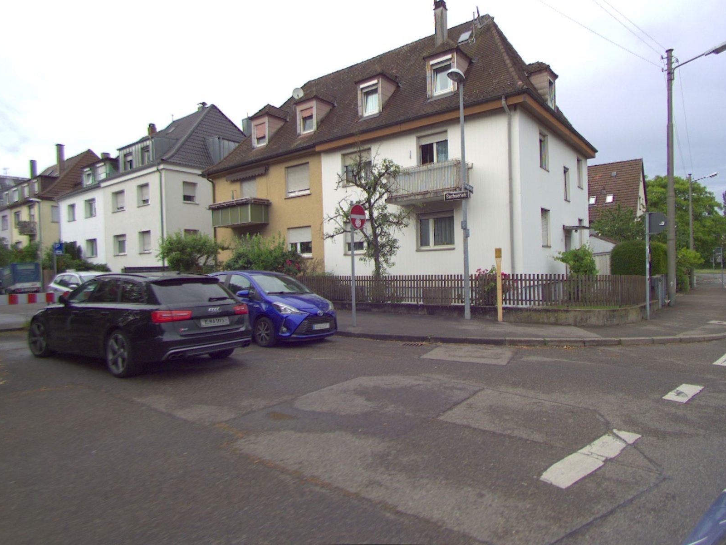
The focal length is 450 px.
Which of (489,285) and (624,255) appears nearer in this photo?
(489,285)

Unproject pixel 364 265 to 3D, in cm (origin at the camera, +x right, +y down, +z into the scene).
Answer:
(8, -26, 1894)

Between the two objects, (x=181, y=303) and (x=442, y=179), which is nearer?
(x=181, y=303)

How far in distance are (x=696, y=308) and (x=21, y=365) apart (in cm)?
1913

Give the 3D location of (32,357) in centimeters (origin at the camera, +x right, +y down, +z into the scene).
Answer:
(-589, 145, 824)

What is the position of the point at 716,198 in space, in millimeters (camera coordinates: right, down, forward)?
(44908, -8992, 55720)

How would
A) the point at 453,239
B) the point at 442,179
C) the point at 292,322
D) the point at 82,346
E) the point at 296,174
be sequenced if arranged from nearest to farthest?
the point at 82,346, the point at 292,322, the point at 442,179, the point at 453,239, the point at 296,174

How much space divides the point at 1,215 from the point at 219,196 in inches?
1564

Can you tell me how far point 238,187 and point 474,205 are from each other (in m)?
13.6

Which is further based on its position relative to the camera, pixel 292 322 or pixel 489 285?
pixel 489 285

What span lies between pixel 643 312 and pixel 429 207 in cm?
791

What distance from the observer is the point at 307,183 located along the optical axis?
21.1 meters

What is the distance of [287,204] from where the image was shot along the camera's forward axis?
2178cm

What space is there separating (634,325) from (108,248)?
34409mm

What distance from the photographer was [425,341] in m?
9.59

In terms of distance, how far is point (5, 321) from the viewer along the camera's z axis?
14.5 meters

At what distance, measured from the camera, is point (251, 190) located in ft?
77.5

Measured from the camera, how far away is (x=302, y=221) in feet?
69.6

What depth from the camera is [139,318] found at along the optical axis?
6.26m

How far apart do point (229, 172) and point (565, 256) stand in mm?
17205

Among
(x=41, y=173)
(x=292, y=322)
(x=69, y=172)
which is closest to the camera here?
(x=292, y=322)

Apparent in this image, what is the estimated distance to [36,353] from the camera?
8.27 m

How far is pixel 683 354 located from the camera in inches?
314
